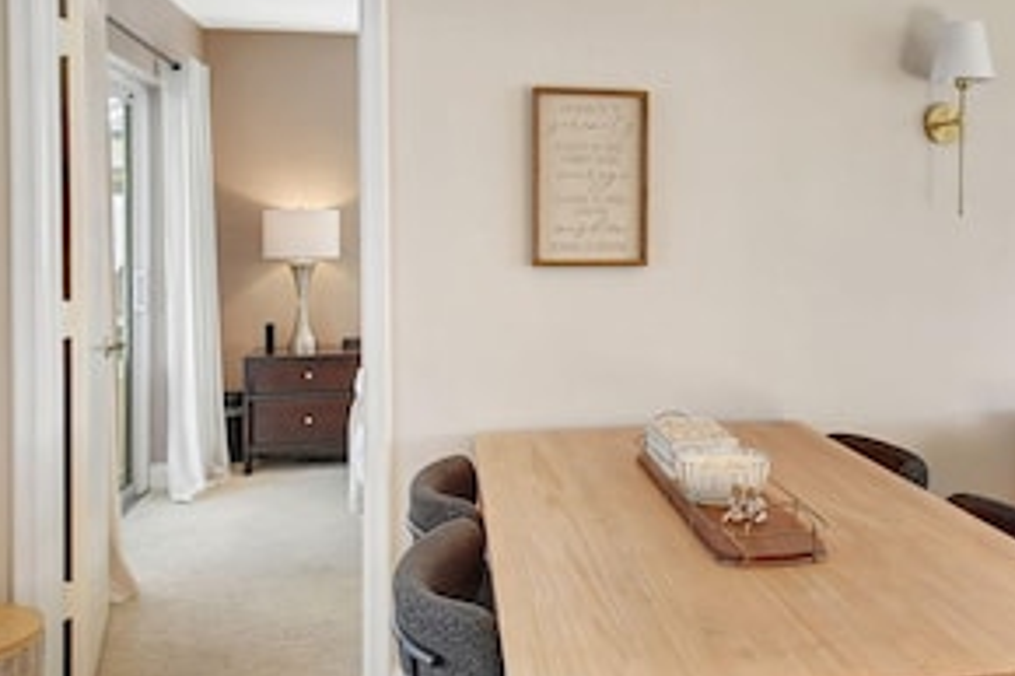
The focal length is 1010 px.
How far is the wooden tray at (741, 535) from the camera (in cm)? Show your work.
Opposite edges: (640, 468), (815, 520)
True span ≈ 31.1 cm
Apparent span = sqrt((815 - 640)^2 + (520 - 468)^2) = 183 px
Distance = focal length * true span / apparent span = 1010 * 31.1 / 183 = 171.6 cm
